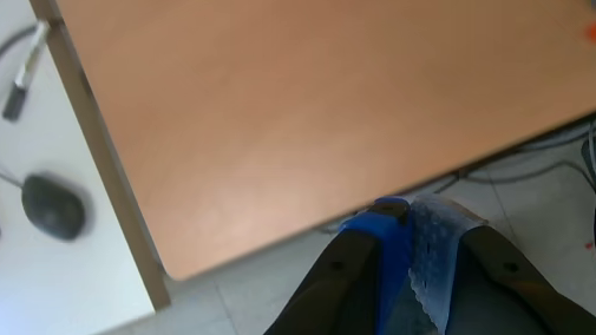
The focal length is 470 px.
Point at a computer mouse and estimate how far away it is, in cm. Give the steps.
Location: (52, 205)
Edge pixels: (40, 229), (64, 187)
Apparent size = √((64 − 40)² + (229 − 187)²) = 48 px
Physical size ≈ 5.6 cm
Depth = focal length × physical size / apparent size = 470 × 5.6 / 48 = 54.8 cm
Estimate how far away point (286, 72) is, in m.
0.42
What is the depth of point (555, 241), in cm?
102.6
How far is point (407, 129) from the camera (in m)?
0.39
